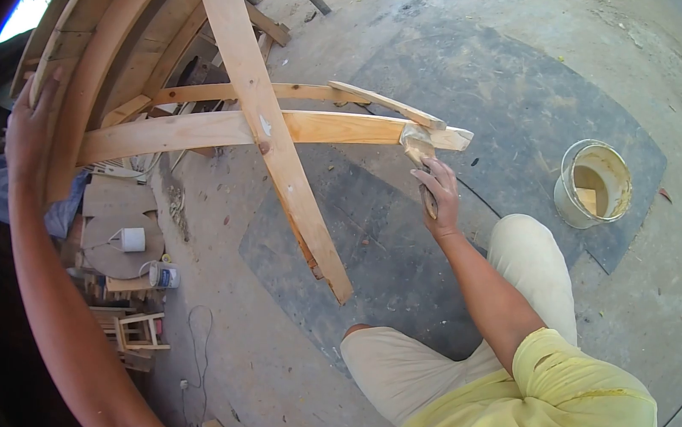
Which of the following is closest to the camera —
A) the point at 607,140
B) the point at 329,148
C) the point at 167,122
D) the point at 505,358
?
the point at 505,358

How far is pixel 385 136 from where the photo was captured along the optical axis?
47.2 cm

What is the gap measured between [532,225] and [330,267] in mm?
425

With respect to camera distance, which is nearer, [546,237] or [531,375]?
[531,375]

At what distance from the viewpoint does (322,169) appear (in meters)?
1.013

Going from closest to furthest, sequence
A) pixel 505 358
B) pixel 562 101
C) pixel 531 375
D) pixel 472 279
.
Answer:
pixel 531 375 < pixel 505 358 < pixel 472 279 < pixel 562 101

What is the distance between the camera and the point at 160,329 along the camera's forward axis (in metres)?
1.833

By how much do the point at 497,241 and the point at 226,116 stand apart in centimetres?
51.6

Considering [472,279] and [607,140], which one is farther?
[607,140]

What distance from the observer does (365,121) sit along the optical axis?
1.465 ft

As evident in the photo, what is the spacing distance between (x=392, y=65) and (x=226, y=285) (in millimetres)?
1293

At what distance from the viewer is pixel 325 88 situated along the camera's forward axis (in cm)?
83.7

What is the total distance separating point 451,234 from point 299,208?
0.270 m

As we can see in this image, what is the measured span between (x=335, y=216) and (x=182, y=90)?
0.682 meters

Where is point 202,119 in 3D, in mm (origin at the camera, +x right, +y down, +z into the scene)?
(-200, -134, 327)

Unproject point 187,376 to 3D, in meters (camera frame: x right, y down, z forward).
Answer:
(-1.258, 1.265, 1.550)

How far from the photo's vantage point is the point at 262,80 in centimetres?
31.0

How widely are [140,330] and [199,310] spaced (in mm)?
1538

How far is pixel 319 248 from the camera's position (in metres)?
0.519

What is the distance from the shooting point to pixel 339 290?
61.5 cm

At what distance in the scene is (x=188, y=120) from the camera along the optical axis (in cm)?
31.6

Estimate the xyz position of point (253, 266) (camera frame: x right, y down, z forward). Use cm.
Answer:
(-39.7, 23.6, 113.3)

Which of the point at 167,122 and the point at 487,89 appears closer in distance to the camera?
the point at 167,122
